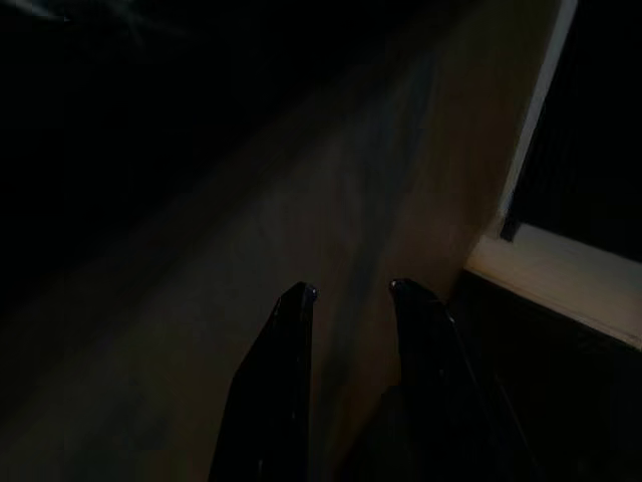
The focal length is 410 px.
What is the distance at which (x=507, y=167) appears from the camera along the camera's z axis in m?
0.87

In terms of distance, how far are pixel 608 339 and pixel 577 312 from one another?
0.08 metres

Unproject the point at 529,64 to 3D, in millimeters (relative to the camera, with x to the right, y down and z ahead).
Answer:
(391, -336, 777)

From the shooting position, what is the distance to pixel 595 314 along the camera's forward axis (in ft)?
2.89

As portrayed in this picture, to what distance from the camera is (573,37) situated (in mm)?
815

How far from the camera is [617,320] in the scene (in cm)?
86.9

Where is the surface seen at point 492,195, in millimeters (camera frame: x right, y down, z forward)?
(347, -93, 846)

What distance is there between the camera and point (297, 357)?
78 millimetres

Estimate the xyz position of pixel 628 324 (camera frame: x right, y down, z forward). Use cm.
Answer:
(64.4, 17.9, 86.2)

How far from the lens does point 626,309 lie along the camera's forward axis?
877mm

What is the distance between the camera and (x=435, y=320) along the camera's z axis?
8.4cm

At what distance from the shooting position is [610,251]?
935 millimetres

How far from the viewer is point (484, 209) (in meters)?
0.83
